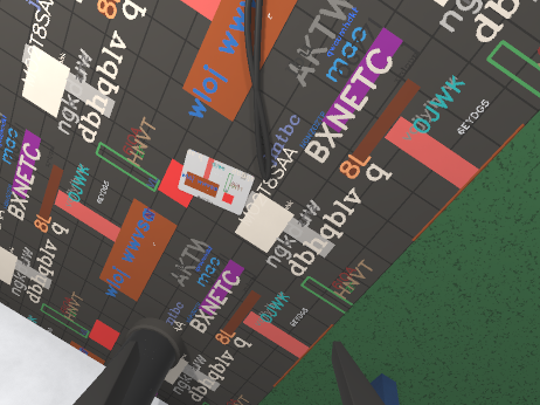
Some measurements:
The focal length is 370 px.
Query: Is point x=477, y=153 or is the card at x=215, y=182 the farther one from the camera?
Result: the card at x=215, y=182
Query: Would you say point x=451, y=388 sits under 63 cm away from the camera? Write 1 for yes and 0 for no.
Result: 0
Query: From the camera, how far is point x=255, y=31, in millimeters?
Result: 377 mm
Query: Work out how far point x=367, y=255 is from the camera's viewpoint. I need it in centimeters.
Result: 44 cm
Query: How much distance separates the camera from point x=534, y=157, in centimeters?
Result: 105 cm
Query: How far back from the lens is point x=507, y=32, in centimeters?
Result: 34 cm
